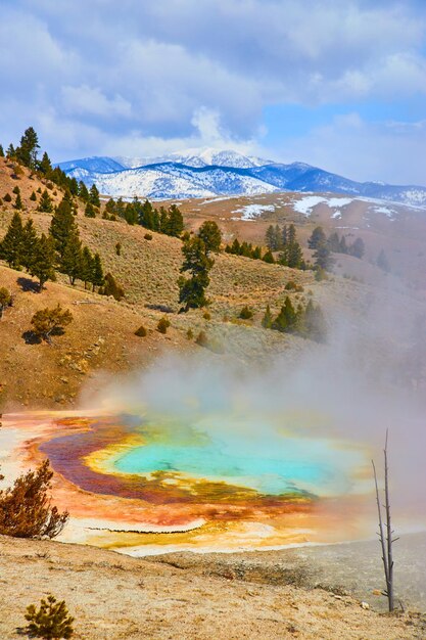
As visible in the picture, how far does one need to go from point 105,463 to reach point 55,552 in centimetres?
1002

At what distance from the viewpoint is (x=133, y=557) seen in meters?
12.3

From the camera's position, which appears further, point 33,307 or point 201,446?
point 33,307

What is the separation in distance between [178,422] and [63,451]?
854 centimetres

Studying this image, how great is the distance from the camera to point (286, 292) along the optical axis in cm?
7162

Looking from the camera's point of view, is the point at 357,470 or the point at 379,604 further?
the point at 357,470

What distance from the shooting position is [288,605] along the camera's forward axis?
9.49 meters

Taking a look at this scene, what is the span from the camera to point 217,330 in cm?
5097

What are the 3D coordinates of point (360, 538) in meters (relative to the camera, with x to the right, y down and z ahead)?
(4.43, 6.56, 14.18)

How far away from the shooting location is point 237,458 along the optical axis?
22938 millimetres

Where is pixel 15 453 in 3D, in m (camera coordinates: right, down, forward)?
(-9.17, 6.20, 21.91)

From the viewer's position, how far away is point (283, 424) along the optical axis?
99.0ft

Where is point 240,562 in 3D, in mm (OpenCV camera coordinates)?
(722, 6353, 12336)

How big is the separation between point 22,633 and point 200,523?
29.7 ft

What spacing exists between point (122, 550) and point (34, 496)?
10.1 ft

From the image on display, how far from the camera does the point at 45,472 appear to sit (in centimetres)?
1430

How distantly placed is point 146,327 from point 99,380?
9285 mm

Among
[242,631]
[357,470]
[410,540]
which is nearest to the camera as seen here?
[242,631]

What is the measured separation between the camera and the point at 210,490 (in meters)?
18.6

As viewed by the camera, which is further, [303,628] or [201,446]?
[201,446]

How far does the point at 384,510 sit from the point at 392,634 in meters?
8.47

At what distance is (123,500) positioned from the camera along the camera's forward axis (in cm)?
1711

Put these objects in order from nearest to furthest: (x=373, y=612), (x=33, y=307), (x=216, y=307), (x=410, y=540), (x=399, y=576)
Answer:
(x=373, y=612)
(x=399, y=576)
(x=410, y=540)
(x=33, y=307)
(x=216, y=307)
